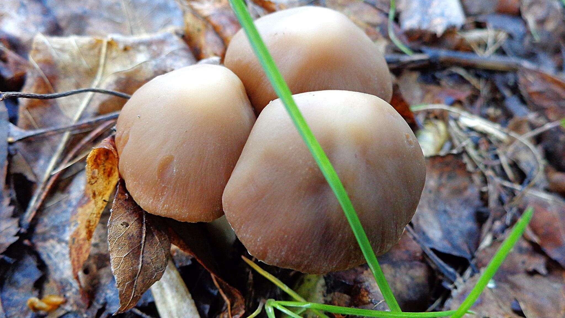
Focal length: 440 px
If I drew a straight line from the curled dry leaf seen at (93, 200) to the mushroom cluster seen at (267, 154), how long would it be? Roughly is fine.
44 millimeters
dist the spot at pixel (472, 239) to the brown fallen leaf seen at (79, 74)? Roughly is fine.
113 millimeters
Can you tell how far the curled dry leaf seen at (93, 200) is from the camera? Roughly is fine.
95 millimeters
